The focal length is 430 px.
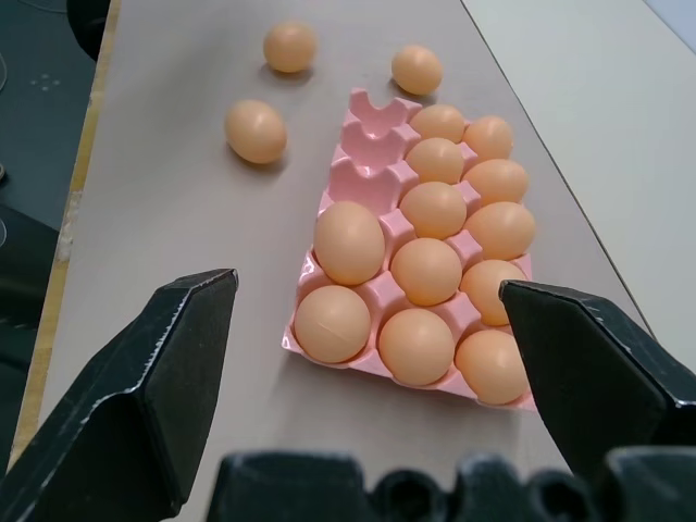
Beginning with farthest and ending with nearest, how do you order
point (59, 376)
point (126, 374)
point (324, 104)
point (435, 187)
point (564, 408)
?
point (324, 104)
point (435, 187)
point (59, 376)
point (564, 408)
point (126, 374)

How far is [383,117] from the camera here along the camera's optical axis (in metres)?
0.345

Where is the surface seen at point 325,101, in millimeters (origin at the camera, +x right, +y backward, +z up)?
(-15, -363, 132)

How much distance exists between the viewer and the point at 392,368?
8.22 inches

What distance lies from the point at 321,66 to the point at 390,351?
0.287 metres

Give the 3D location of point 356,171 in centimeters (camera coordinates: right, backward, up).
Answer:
(0.9, -28.5, 5.8)

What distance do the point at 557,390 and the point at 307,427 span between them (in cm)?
15.6

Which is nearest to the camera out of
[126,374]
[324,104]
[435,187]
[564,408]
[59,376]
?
[126,374]

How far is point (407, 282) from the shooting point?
23.5 cm

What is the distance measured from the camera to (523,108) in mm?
425

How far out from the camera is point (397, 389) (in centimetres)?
23.5

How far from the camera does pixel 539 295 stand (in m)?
0.085

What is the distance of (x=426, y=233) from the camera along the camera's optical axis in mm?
260

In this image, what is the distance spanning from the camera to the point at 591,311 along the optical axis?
2.81 inches

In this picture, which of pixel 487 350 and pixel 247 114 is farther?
pixel 247 114

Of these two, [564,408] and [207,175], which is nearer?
[564,408]

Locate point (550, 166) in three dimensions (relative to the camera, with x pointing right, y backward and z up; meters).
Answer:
(0.184, -0.379, 0.081)

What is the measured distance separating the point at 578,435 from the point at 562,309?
0.073ft

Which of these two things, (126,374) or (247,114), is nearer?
(126,374)

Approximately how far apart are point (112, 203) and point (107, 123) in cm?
7.5

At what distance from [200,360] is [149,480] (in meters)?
0.020

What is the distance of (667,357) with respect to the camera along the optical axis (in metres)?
0.063

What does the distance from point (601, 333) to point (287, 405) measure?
0.578 ft
